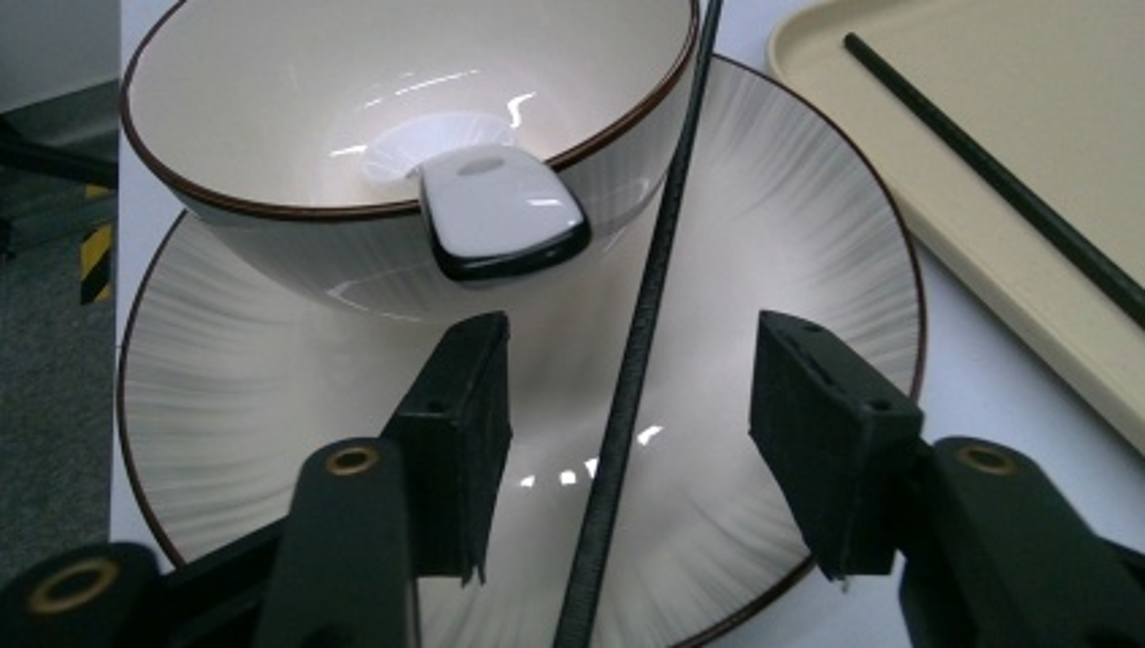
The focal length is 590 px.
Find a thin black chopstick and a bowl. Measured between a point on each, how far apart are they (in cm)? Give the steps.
Thin black chopstick: pixel (1078, 249), depth ≈ 15.8 cm
Bowl: pixel (295, 101), depth ≈ 14.9 cm
Offset in the image plane ≈ 21.1 cm
Depth offset = 15.8 - 14.9 = 0.9 cm
Distance = √(offset in the image plane² + depth offset²) = √(21.1² + 0.9²) = 21.1 cm
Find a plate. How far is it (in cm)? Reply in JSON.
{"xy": [263, 373], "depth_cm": 15.0}
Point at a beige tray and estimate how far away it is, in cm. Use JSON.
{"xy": [1027, 66], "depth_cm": 20.3}
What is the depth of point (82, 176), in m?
1.015
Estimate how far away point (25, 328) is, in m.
0.886
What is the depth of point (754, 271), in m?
0.159
